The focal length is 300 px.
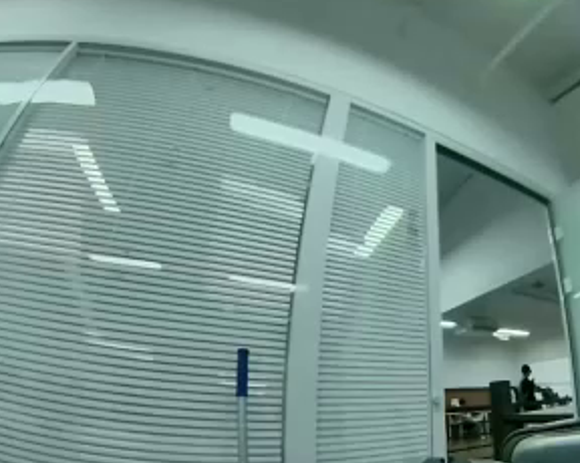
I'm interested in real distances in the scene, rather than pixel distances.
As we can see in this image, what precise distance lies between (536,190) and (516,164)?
20.5 cm

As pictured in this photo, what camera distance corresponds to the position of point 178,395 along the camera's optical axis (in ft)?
2.621

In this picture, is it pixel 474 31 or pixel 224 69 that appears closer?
pixel 224 69

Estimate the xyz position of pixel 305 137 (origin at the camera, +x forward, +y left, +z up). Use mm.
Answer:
(1267, -46, 368)

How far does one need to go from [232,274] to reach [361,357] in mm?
467

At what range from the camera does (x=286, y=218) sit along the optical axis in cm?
108.7

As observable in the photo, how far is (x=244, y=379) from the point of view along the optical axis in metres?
0.773

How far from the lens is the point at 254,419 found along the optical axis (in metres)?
0.781

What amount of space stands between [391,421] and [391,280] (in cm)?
48.5

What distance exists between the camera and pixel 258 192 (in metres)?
1.121

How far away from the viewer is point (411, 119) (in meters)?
1.417

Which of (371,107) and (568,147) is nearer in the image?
(371,107)

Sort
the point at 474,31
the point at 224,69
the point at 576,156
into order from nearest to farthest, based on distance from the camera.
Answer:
the point at 224,69 → the point at 576,156 → the point at 474,31

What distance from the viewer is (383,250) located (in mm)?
1077

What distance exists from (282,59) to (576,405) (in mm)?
2244

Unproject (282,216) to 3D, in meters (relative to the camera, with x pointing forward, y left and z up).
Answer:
(1.089, 0.024, 0.050)

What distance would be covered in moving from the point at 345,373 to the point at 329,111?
1.054 m

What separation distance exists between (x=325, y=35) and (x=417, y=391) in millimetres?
1766

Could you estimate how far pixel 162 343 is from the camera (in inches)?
33.94

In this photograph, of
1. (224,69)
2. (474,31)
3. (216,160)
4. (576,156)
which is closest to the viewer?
(216,160)

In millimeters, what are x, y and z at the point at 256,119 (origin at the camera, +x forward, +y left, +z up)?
(1275, 142, 429)

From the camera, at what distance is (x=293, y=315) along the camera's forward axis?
0.921 m

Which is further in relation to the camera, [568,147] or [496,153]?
[568,147]
